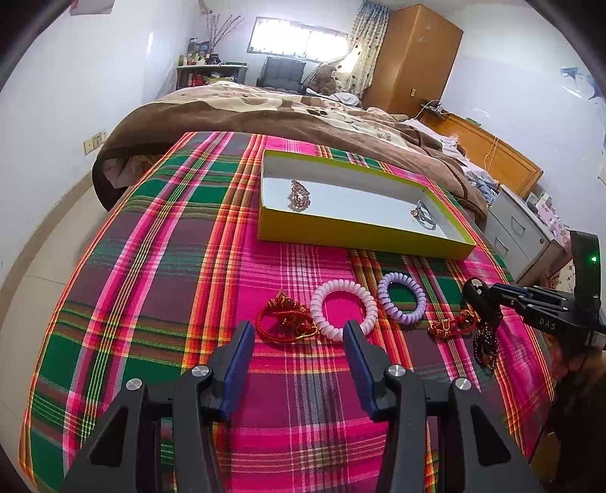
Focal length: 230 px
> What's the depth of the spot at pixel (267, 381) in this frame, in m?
0.125
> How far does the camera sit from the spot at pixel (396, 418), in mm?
55
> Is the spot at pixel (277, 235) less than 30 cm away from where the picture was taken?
Yep
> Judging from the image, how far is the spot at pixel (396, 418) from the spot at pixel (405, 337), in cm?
12.5
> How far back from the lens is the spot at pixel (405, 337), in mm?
167
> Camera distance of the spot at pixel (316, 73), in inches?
79.1
